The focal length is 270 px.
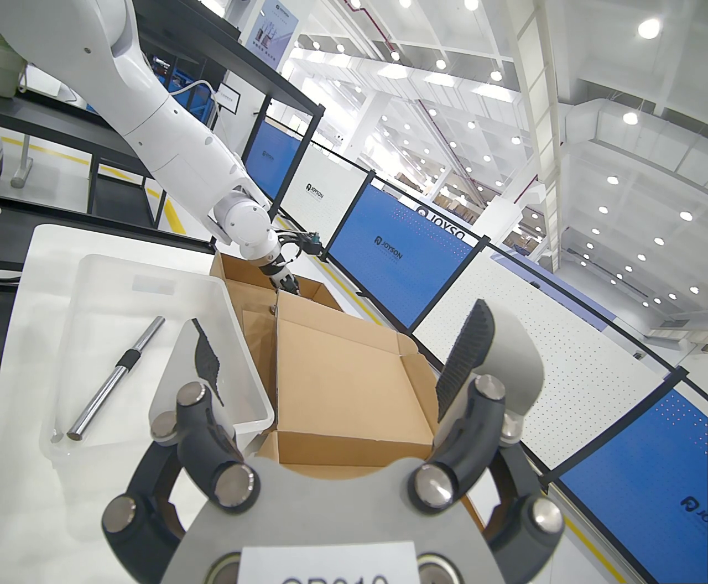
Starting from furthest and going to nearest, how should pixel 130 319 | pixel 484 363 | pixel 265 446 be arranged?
pixel 130 319 > pixel 265 446 > pixel 484 363

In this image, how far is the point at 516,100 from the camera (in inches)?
131.14

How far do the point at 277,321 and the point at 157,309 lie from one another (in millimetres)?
203

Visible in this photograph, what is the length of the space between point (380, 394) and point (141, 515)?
16.38 inches

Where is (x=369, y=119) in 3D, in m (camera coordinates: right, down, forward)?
(0.541, -3.667, 5.645)

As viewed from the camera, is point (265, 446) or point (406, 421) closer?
point (265, 446)

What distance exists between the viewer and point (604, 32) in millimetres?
2005

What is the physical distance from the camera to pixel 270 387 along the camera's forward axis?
0.387 meters

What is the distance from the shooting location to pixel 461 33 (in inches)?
124.90

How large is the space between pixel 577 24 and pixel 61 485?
4047 mm

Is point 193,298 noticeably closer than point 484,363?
No

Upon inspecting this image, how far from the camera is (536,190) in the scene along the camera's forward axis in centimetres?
417.2

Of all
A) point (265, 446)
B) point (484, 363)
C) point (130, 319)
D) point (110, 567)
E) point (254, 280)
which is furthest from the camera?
point (254, 280)

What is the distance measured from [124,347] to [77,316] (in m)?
0.080

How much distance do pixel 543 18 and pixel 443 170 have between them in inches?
152.04

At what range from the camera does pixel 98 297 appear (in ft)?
1.288

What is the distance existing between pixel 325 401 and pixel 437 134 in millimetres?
6515

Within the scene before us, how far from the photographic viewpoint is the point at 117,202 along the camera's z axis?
1.688m

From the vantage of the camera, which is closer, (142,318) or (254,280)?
(142,318)

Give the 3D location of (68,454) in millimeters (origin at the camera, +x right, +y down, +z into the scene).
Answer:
(-214, 128, 193)

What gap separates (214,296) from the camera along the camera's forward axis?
0.462 metres

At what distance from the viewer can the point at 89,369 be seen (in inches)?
12.45

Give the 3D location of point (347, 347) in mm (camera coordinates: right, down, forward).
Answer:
(4, 108, 488)
